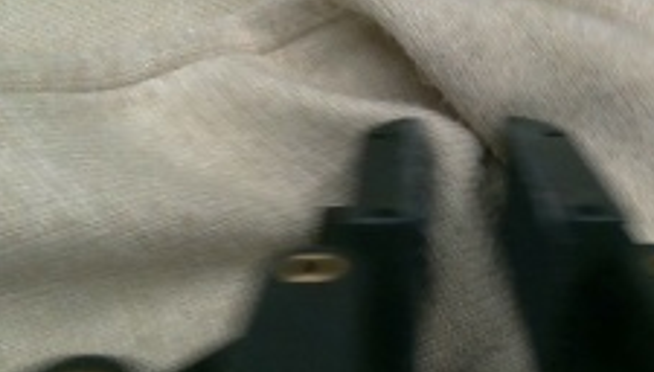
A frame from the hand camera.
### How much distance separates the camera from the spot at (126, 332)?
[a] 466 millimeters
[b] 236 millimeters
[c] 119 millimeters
[c] 119 millimeters

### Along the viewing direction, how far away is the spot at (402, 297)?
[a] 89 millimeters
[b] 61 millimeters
[a] 89 millimeters

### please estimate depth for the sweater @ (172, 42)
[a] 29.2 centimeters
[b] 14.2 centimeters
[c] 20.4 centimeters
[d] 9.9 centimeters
[b] 14.2 centimeters

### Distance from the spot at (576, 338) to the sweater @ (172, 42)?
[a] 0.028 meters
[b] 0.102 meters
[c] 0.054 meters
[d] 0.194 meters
[b] 0.102 meters

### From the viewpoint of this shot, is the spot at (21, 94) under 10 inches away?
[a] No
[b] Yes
[b] Yes

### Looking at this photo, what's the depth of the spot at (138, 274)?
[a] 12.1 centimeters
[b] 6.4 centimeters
[a] 12.1 centimeters

